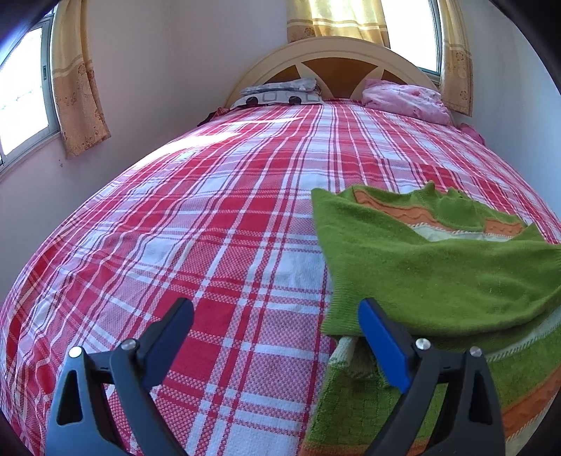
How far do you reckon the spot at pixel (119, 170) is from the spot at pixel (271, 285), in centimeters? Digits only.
145.9
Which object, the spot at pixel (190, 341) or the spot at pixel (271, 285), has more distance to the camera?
spot at pixel (271, 285)
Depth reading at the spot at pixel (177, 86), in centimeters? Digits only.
142.8
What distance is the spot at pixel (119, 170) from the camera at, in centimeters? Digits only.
109.8
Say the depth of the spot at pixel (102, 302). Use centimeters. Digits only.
17.1
